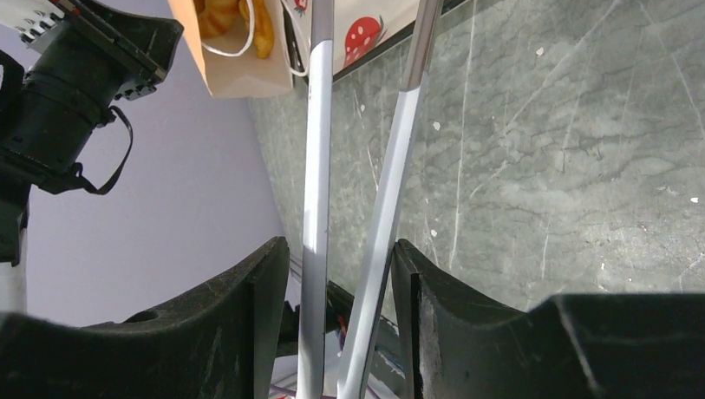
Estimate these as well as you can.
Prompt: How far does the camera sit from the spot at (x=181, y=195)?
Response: 798 mm.

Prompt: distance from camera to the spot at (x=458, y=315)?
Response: 67 mm.

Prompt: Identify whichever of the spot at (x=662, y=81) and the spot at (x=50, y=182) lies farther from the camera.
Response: The spot at (x=50, y=182).

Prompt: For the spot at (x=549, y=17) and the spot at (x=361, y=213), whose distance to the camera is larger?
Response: The spot at (x=361, y=213).

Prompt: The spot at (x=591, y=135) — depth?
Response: 179 mm.

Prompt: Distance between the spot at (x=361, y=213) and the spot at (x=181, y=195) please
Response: 509 mm.

